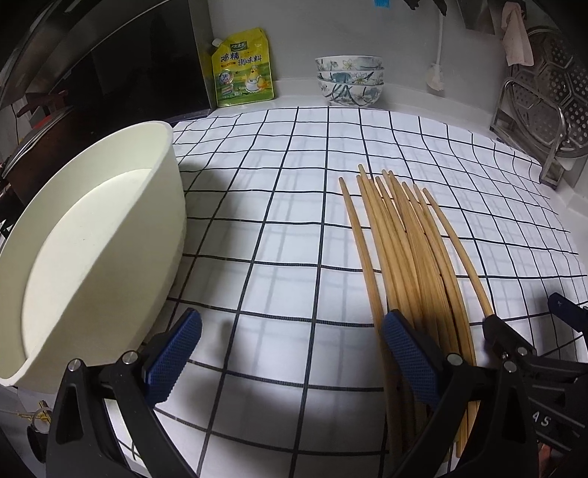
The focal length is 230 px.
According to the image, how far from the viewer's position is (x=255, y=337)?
4.86 inches

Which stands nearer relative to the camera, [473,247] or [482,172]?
[473,247]

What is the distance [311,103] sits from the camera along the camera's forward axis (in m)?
0.382

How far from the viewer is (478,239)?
6.21 inches

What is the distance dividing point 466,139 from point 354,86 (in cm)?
19.6

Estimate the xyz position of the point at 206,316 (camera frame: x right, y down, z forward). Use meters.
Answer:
(-0.057, 0.049, 0.133)

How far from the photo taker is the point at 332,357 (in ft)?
0.373

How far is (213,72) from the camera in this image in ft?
1.212

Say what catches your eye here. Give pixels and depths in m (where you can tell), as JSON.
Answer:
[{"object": "black grid", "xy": [278, 205], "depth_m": 0.195}, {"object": "yellow seasoning pouch", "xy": [243, 69], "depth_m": 0.372}, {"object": "cream basin", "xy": [88, 235]}]

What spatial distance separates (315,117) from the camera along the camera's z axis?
0.983ft

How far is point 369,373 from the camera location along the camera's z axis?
0.105 m

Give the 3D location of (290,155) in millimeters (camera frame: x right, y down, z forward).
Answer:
(-4, -95, 248)

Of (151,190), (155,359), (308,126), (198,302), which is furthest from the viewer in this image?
(308,126)

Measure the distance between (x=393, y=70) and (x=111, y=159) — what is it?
526 millimetres

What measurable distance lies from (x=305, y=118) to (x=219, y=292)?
0.887 feet

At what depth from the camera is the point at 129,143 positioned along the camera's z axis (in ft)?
0.654

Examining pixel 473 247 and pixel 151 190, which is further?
pixel 473 247

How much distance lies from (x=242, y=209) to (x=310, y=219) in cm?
6.0
